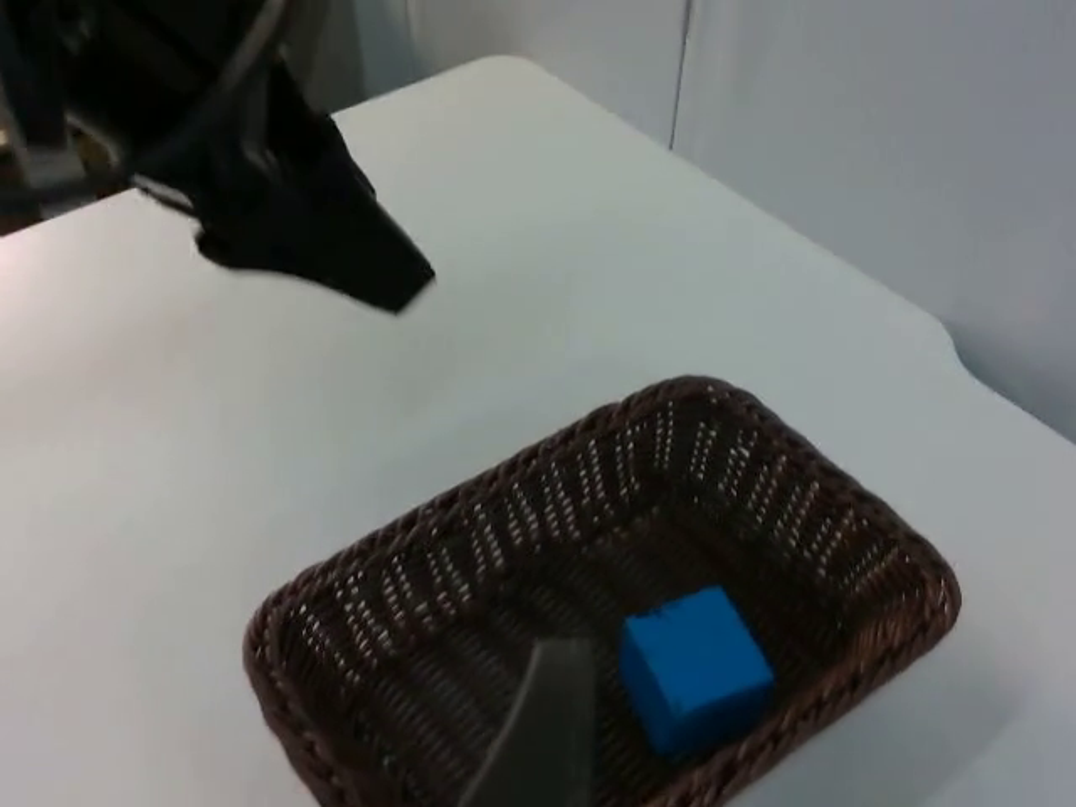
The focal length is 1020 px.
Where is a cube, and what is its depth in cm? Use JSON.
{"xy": [695, 664], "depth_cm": 45.1}
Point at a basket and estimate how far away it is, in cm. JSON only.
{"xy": [338, 587], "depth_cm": 47.9}
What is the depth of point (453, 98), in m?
0.90
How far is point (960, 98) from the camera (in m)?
0.61
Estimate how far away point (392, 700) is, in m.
0.50
